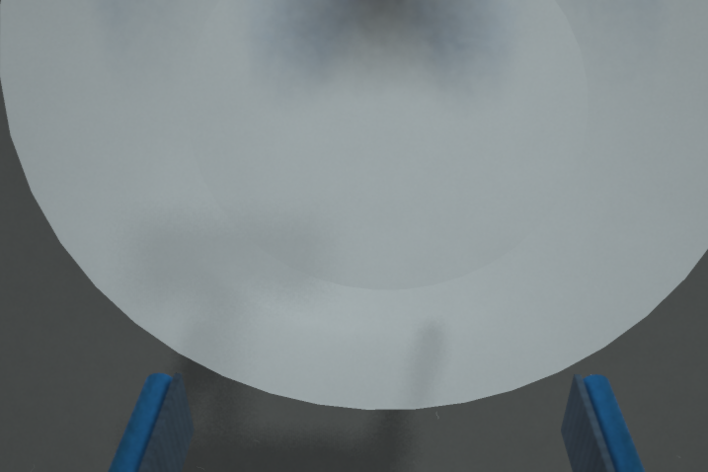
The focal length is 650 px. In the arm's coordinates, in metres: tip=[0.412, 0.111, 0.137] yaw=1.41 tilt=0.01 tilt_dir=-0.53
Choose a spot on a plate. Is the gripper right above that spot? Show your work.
Plate: pixel (387, 174)
Spot straight below the gripper: (380, 167)
Error right in the image ≈ 0.002 m
Error up in the image ≈ -0.003 m
Image right, in the arm's axes = (cos(yaw), sin(yaw)) = (cos(1.41), sin(1.41)) = (0.160, 0.987)
Image up, in the arm's axes = (-sin(yaw), cos(yaw)) = (-0.987, 0.160)
Move = error right × image right + error up × image up = 0.002 × (0.160, 0.987) + (-0.003) × (-0.987, 0.160) = (0.003, 0.001) m
Target = tip + move = (0.412, 0.111) + (0.003, 0.001) = (0.415, 0.112) m
Distance to move = √(0.003² + 0.001²) = 0.003 m
Lined up (within 0.02 m)? 0.003 < 0.02, so yes
